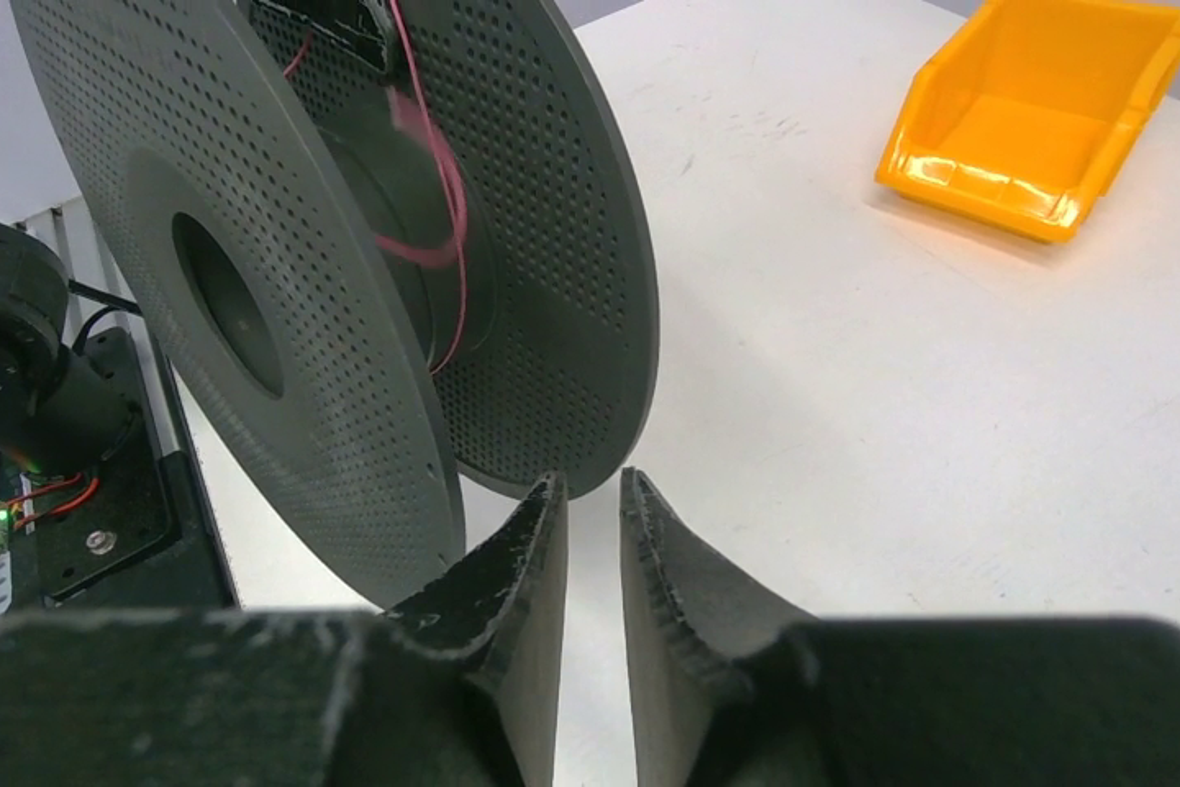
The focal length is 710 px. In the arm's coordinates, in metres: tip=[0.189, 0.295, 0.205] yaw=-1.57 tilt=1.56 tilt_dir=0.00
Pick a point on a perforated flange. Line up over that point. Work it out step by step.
Perforated flange: pixel (233, 228)
Spot straight below the gripper: (660, 726)
Error right in the picture ≈ -0.075 m
Error up in the picture ≈ 0.048 m
Picture right, in the arm's axes = (cos(yaw), sin(yaw)) = (cos(-1.57), sin(-1.57)) = (0.001, -1.000)
Picture up, in the arm's axes = (-sin(yaw), cos(yaw)) = (1.000, 0.001)
Move = error right * picture right + error up * picture up = -0.075 * (0.001, -1.000) + 0.048 * (1.000, 0.001) = (0.048, 0.075) m
Goal = tip + move = (0.189, 0.295) + (0.048, 0.075) = (0.237, 0.370) m
Distance to move = sqrt(0.048^2 + 0.075^2) = 0.089 m
Lined up already (within 0.02 m)? 0.089 >= 0.02, so no
